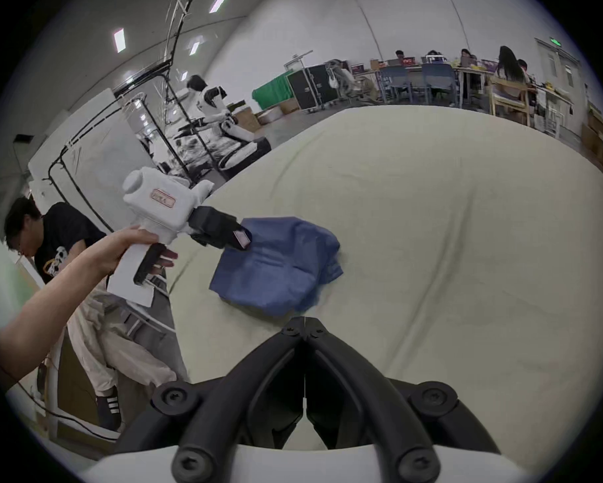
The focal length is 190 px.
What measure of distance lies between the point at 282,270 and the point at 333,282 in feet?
0.269

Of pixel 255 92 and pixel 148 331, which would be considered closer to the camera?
pixel 148 331

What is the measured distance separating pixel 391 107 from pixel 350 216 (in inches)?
41.18

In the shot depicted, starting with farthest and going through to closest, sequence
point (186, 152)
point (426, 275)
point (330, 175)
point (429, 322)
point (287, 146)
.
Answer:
point (186, 152) → point (287, 146) → point (330, 175) → point (426, 275) → point (429, 322)

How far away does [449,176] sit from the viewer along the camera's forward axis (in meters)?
0.328

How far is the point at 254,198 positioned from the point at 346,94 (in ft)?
12.043

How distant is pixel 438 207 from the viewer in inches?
11.40

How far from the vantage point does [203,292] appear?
0.381m

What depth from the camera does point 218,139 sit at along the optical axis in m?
2.836

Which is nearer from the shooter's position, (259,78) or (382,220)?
(382,220)

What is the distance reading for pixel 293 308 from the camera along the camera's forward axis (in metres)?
0.279

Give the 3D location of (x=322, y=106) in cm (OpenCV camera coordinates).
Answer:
(59.5, -386.7, 448.9)

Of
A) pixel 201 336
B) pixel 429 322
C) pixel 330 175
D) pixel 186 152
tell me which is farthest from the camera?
pixel 186 152

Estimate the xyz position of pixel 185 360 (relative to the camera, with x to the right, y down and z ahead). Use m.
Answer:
(-0.225, 0.228, 0.271)

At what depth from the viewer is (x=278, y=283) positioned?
0.279 metres

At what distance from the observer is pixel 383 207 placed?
346mm

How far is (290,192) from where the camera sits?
522 mm

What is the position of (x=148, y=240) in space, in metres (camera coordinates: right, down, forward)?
(-0.236, -0.002, 0.230)

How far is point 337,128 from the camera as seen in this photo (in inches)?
32.84

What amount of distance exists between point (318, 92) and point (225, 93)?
11.155 ft

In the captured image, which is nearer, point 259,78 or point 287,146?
point 287,146

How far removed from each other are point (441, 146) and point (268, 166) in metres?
0.660
